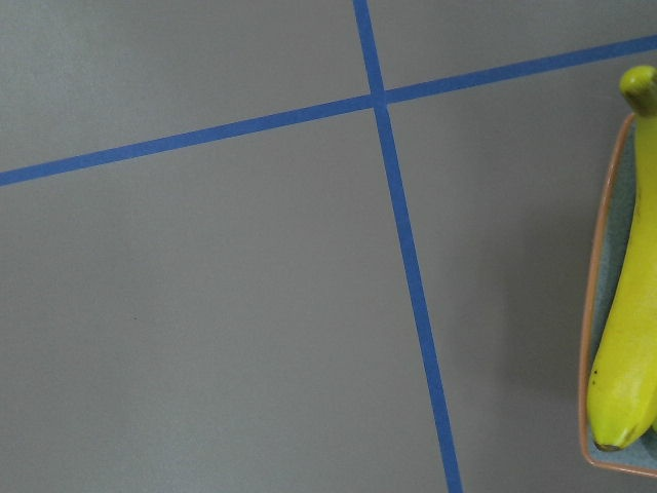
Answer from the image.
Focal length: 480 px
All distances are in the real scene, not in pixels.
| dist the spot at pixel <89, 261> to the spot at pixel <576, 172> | 36 cm |
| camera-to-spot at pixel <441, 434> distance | 34 cm |
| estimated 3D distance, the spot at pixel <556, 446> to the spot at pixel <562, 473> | 2 cm |
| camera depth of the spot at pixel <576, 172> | 34 cm |
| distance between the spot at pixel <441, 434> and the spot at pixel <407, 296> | 10 cm |
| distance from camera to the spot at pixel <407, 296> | 34 cm |
